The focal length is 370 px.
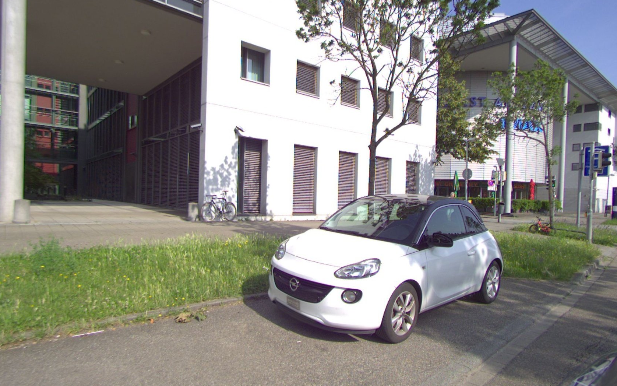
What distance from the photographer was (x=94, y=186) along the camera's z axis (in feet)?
115

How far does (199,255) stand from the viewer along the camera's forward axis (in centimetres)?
617

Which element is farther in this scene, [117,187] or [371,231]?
[117,187]

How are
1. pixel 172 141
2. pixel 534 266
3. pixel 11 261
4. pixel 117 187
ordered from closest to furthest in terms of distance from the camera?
1. pixel 11 261
2. pixel 534 266
3. pixel 172 141
4. pixel 117 187

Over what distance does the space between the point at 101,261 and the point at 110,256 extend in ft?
0.66

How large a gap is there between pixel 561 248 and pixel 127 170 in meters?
26.3

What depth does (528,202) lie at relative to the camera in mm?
37047

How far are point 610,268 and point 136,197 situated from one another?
78.7ft

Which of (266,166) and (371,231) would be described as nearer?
(371,231)

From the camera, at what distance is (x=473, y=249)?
481 centimetres

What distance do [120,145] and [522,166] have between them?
43598mm

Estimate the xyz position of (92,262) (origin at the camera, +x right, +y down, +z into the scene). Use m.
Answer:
(-3.15, 0.97, 5.16)

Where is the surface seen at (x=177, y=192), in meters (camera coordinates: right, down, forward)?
(-6.78, -0.02, 18.60)

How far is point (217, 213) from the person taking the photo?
1312 cm

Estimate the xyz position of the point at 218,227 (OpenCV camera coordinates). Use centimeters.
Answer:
(-276, 101, 1099)

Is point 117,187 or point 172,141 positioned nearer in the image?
point 172,141

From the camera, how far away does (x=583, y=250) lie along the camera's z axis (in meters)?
8.58

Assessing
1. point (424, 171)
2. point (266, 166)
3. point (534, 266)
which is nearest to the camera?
point (534, 266)

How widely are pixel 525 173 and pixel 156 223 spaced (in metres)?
45.9

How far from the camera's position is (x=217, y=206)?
42.9 feet

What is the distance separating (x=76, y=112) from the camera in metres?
39.1

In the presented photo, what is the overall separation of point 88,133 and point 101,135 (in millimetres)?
6784

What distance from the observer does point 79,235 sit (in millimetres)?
8188
